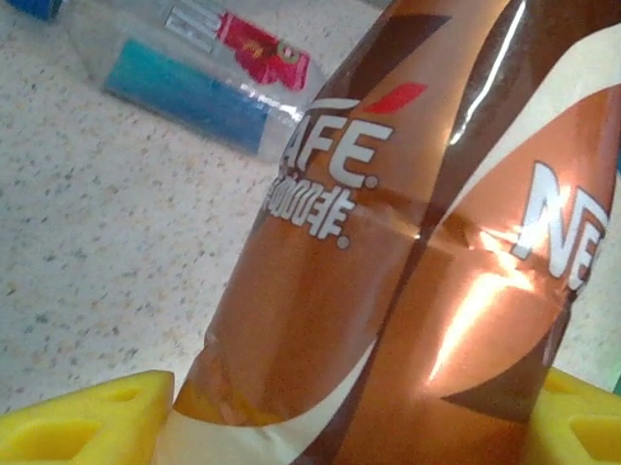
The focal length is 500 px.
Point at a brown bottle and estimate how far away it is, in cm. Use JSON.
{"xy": [364, 382], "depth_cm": 6.1}
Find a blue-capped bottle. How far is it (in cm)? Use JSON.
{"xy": [160, 47], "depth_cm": 23.1}
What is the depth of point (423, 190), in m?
0.064
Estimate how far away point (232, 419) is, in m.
0.067
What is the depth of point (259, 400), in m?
0.066
